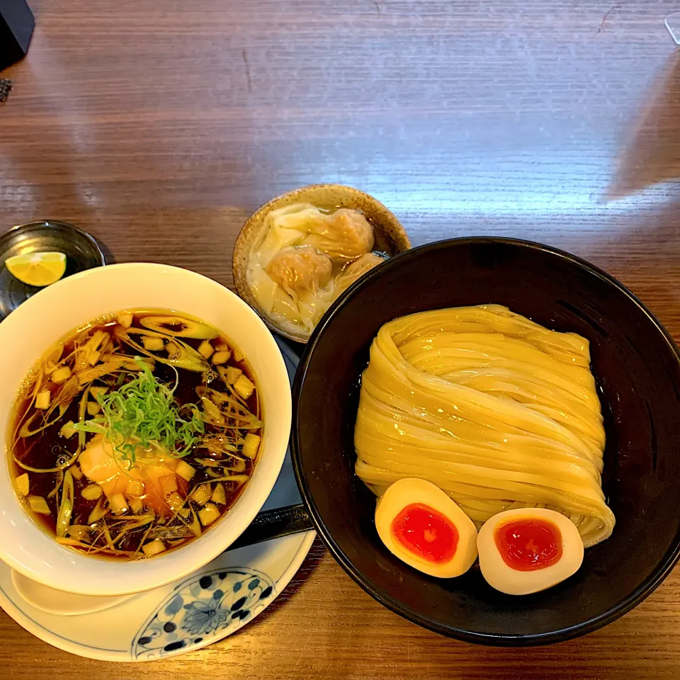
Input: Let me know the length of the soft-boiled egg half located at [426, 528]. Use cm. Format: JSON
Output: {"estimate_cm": 6.0}
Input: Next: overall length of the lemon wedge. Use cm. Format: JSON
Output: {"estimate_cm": 3.8}
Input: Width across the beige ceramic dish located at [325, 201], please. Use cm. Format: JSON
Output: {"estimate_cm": 10.6}
